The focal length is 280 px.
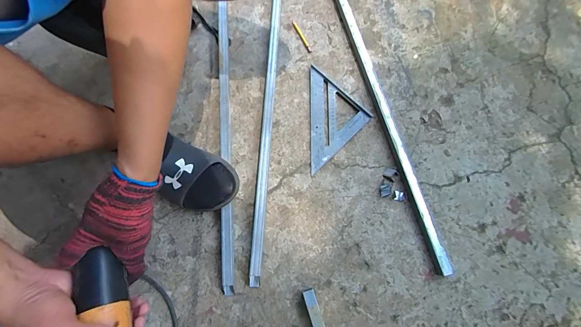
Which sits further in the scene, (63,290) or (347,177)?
(347,177)

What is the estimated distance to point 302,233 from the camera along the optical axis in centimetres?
53.0

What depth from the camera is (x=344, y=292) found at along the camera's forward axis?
0.497m

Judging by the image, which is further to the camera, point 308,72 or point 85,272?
point 308,72

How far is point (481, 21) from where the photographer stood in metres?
0.657

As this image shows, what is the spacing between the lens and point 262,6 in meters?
0.677

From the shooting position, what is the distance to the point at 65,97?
12.51 inches

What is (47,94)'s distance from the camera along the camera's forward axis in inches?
11.18

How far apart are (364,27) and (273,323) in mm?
664

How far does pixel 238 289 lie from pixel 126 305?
0.210 m

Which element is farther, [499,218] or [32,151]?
[499,218]

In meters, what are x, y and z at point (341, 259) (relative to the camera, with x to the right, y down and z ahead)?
(0.096, 0.178, 0.514)

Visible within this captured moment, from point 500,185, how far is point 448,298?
0.803 ft

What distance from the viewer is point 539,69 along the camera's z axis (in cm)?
62.2

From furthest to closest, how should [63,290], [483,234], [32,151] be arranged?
[483,234]
[63,290]
[32,151]

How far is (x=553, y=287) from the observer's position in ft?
1.620

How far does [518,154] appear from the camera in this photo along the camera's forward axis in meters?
0.565

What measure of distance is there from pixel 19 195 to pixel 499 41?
3.563 ft

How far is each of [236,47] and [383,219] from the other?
50.1 cm

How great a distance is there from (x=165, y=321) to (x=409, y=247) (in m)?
0.460

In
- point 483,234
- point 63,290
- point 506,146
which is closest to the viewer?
point 63,290

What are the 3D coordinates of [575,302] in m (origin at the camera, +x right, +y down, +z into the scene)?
(0.502, 0.244, 0.486)

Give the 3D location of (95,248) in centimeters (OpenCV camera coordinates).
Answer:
(-24.1, 10.5, 34.0)
